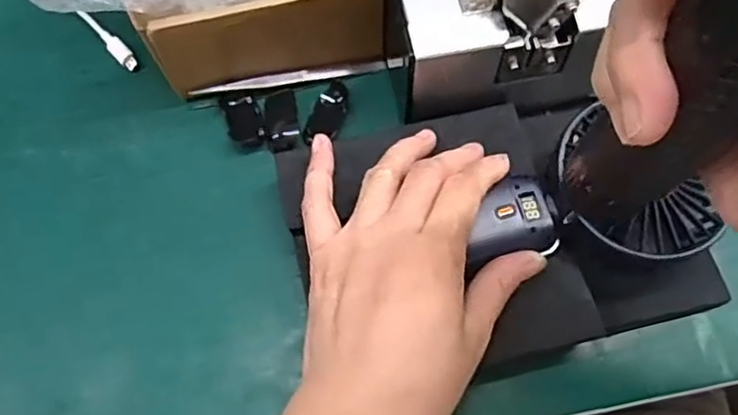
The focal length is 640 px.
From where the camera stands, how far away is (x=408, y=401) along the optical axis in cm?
25.7

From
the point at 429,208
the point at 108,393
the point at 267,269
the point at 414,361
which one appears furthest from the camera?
the point at 267,269

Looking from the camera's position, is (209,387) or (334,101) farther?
(334,101)

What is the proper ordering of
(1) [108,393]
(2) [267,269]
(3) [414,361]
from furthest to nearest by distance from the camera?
(2) [267,269] → (1) [108,393] → (3) [414,361]

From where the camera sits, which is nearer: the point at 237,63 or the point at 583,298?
the point at 583,298

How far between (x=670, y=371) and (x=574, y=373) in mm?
49

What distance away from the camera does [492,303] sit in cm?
29.0

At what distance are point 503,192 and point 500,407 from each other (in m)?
0.116

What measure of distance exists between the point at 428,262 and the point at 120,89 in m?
0.245

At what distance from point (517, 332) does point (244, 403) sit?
14.3 cm

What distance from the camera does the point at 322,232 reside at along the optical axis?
303mm

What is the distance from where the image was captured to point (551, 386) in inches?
13.55

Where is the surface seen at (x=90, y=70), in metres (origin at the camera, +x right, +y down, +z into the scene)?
(-0.177, -0.087, 0.407)

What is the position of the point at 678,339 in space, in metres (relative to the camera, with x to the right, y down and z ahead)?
(0.164, 0.070, 0.339)

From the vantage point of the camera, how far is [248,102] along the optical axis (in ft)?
1.289

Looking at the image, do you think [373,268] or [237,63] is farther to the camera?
[237,63]

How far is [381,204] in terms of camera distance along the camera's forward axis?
11.74 inches

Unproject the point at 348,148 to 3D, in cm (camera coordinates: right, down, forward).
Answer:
(-1.2, -3.5, 37.9)

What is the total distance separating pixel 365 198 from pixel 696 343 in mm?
192

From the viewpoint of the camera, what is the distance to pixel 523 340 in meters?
0.307

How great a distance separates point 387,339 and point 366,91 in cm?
18.2

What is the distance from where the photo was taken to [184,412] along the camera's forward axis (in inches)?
12.72

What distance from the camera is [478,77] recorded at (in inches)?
13.74
